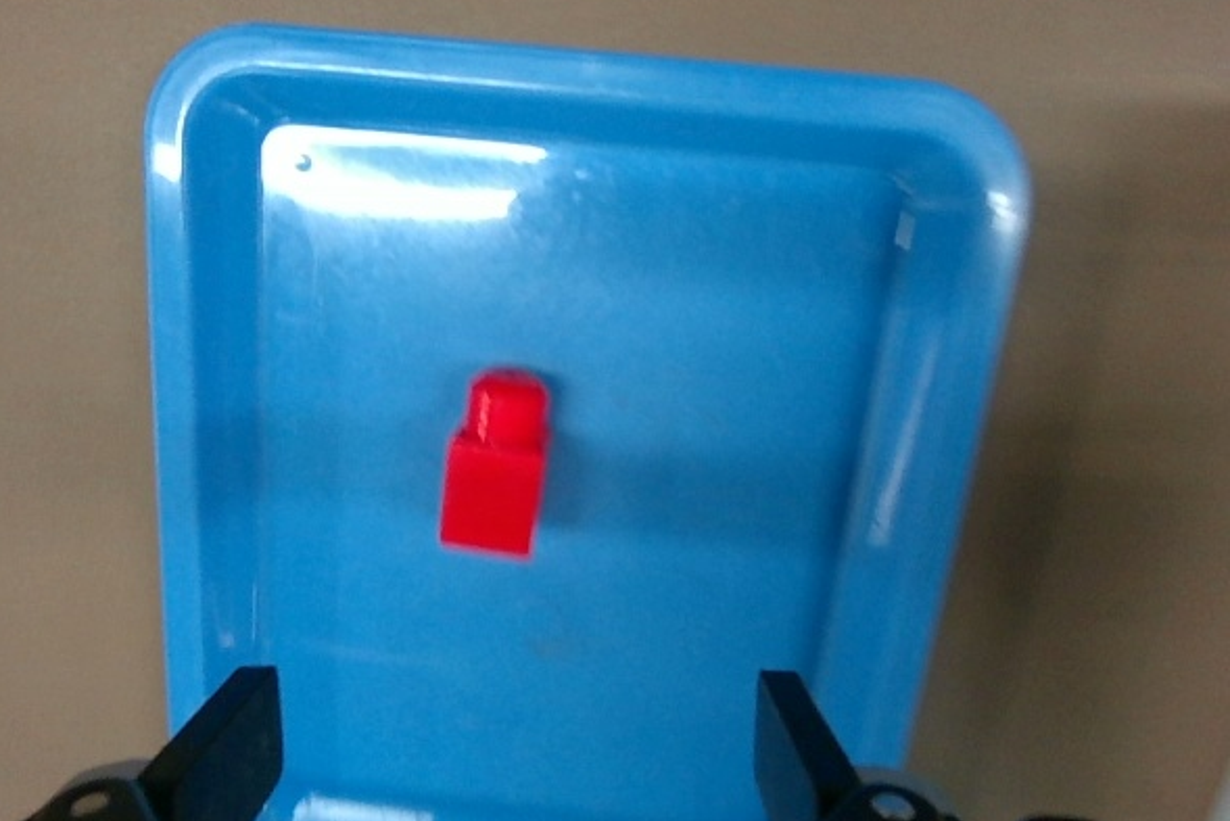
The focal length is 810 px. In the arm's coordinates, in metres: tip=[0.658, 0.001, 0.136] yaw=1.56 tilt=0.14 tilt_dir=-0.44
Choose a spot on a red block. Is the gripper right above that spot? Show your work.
Red block: at (493, 462)
Where the gripper would land: (561, 504)
Offset right in the picture ~ -0.019 m
Offset up in the picture ~ 0.025 m
Picture right, in the arm's axes = (cos(yaw), sin(yaw)) = (cos(1.56), sin(1.56)) = (0.011, 1.000)
Picture up, in the arm's axes = (-sin(yaw), cos(yaw)) = (-1.000, 0.011)
Move = offset right * picture right + offset up * picture up = -0.019 * (0.011, 1.000) + 0.025 * (-1.000, 0.011) = (-0.025, -0.019) m
Target = tip + move = (0.658, 0.001) + (-0.025, -0.019) = (0.633, -0.018) m
Length of the move = sqrt((-0.025)**2 + (-0.019)**2) = 0.031 m
Lined up (within 0.02 m)? 0.031 >= 0.02, so no
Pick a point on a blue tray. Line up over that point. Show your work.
Blue tray: at (896, 425)
Where the gripper would land: (561, 504)
Offset right in the picture ~ 0.113 m
Offset up in the picture ~ 0.031 m
Picture right, in the arm's axes = (cos(yaw), sin(yaw)) = (cos(1.56), sin(1.56)) = (0.011, 1.000)
Picture up, in the arm's axes = (-sin(yaw), cos(yaw)) = (-1.000, 0.011)
Move = offset right * picture right + offset up * picture up = 0.113 * (0.011, 1.000) + 0.031 * (-1.000, 0.011) = (-0.030, 0.113) m
Target = tip + move = (0.658, 0.001) + (-0.030, 0.113) = (0.628, 0.114) m
Length of the move = sqrt((-0.030)**2 + 0.113**2) = 0.117 m
Lined up already (within 0.02 m)? 0.117 >= 0.02, so no
